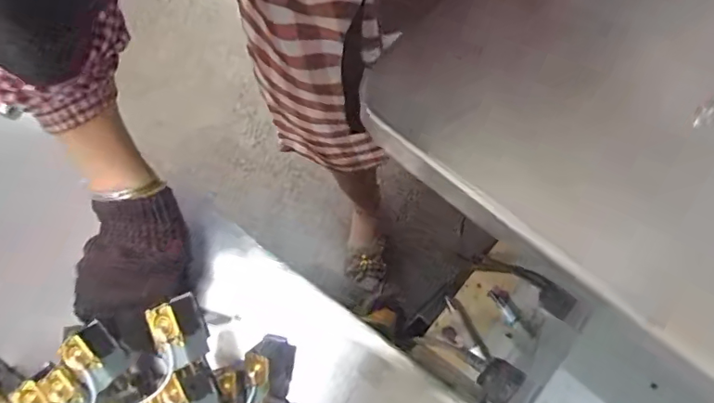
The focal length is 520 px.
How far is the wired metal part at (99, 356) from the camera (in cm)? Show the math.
Edges: (65, 328), (114, 381)
True size ≈ 5.9 cm
Size in the image = √((114 - 65)² + (381 - 328)²) = 72 px
Distance = focal length × true size / size in the image = 520 × 5.9 / 72 = 42.6 cm
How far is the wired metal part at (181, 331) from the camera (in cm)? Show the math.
Edges: (166, 302), (193, 362)
True size ≈ 5.1 cm
Size in the image = √((193 - 166)² + (362 - 302)²) = 66 px
Distance = focal length × true size / size in the image = 520 × 5.1 / 66 = 40.2 cm
